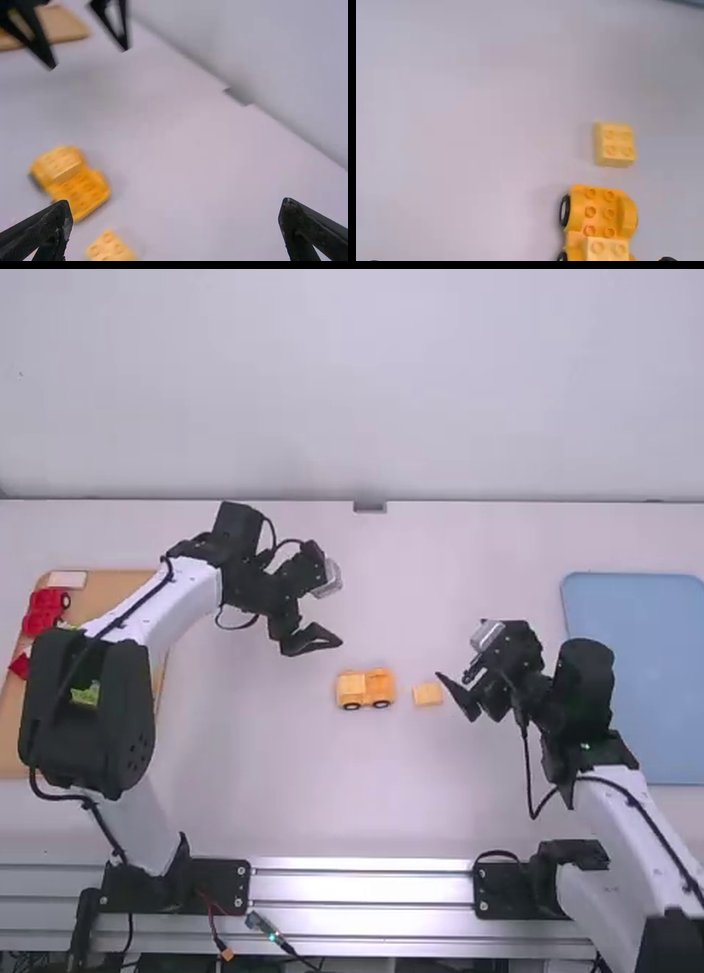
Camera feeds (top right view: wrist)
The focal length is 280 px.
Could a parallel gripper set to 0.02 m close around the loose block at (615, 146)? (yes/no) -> No
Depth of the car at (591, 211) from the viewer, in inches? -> It's about 9.0 in away.
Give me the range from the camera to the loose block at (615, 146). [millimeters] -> It's 262 mm away.
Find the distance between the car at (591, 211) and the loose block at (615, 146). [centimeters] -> Roughly 7.2 cm in a straight line.
